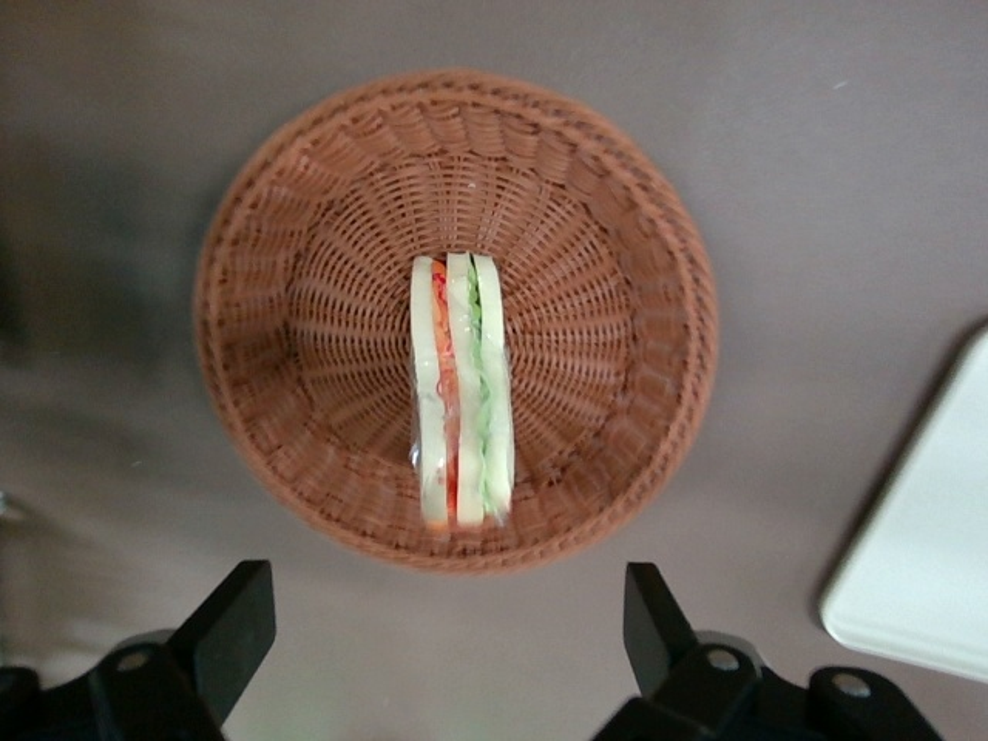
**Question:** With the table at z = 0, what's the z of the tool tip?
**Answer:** 9.4 inches

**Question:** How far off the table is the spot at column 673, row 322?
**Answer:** 1.8 inches

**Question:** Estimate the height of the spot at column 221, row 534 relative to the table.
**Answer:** 0.0 inches

